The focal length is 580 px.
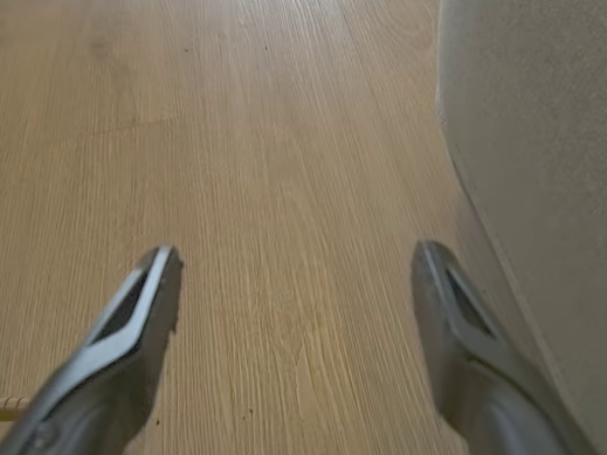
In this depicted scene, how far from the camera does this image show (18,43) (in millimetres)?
715

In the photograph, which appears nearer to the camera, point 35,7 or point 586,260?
point 586,260

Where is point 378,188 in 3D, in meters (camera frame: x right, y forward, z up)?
(0.067, 0.516, 0.035)

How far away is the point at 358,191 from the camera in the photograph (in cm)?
51.7

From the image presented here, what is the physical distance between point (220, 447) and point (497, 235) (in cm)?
23.9

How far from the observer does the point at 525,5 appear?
23.9 cm

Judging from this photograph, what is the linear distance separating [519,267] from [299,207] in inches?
9.63

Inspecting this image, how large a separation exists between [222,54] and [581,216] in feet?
1.65

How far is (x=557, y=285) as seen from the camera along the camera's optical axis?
0.875 ft

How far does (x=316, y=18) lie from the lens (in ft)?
2.17

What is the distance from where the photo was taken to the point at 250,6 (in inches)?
27.15

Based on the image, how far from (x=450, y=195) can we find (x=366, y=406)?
0.19m

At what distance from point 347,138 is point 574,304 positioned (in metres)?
0.33

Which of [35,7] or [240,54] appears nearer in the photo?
[240,54]

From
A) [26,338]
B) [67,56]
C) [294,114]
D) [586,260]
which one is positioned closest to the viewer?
[586,260]

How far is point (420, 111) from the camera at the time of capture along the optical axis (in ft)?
1.84

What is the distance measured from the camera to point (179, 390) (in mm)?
440

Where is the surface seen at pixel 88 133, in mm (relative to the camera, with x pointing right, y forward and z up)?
(-230, 605, 100)

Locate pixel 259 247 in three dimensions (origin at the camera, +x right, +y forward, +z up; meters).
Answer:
(-0.038, 0.500, -0.017)

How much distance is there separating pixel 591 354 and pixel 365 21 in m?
0.49

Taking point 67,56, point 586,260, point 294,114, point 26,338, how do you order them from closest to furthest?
point 586,260, point 26,338, point 294,114, point 67,56

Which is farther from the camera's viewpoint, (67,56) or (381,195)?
(67,56)

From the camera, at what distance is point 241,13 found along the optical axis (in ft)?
2.25
